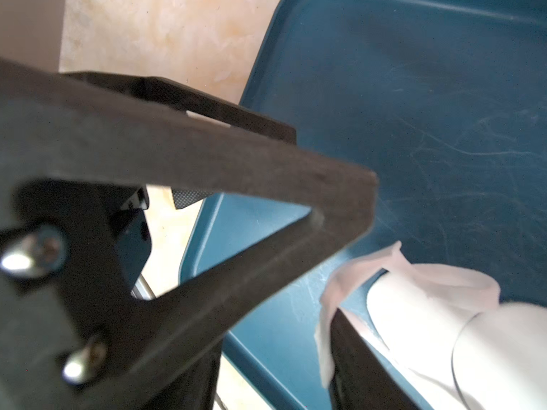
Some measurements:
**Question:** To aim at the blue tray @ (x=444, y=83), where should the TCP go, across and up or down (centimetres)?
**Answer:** right 9.7 cm and up 7.8 cm

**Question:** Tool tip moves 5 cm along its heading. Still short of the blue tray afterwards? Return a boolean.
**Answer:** true

